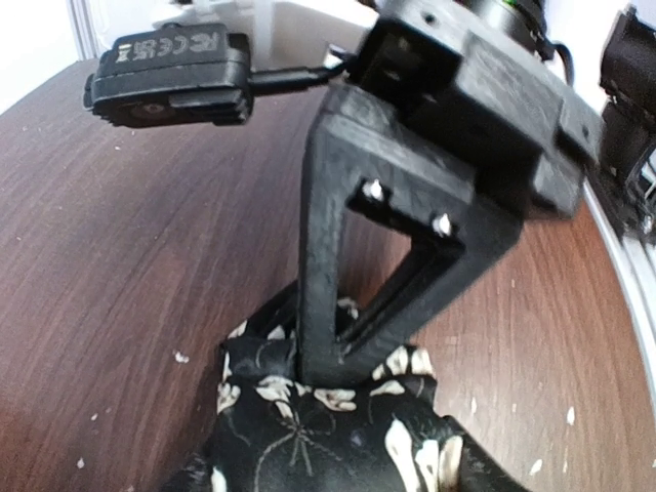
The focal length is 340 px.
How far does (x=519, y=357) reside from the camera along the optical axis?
0.474 feet

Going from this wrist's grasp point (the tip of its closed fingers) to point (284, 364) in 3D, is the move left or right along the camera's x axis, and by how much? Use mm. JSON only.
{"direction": "left", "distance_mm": 17}

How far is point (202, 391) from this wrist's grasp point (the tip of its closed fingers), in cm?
6.5

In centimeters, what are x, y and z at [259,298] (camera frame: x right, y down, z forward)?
(-3.6, 2.0, 15.6)

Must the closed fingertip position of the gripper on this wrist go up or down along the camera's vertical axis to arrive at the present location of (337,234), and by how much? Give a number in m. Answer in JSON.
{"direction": "up", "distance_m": 0.058}

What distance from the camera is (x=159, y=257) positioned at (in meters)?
0.17

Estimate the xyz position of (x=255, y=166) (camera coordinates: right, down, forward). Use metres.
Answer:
(-0.054, -0.060, 0.220)

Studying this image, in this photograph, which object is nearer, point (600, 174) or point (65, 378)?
point (65, 378)

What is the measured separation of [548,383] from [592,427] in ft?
0.11

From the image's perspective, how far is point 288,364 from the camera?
10.2 cm

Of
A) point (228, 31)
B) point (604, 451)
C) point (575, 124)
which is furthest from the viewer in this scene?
point (604, 451)

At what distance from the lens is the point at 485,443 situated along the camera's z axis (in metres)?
0.12

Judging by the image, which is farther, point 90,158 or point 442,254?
point 90,158

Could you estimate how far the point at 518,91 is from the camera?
60 millimetres

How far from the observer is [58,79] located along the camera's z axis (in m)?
0.36

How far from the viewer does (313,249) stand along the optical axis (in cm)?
8.7

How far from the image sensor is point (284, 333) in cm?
12.5

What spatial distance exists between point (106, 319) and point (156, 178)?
0.354ft

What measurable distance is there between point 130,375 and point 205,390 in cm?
3.6

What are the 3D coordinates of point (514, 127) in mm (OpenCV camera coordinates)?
(37, -27, 62)

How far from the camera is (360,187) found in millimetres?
82

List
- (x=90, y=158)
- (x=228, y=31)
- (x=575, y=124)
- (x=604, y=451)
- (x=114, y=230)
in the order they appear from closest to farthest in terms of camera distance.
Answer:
(x=575, y=124)
(x=228, y=31)
(x=604, y=451)
(x=114, y=230)
(x=90, y=158)

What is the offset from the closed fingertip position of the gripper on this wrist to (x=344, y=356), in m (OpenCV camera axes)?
(0.001, -0.023, 0.006)

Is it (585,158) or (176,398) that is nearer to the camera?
(585,158)

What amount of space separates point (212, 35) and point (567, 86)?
92 millimetres

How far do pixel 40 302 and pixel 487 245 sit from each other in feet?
0.70
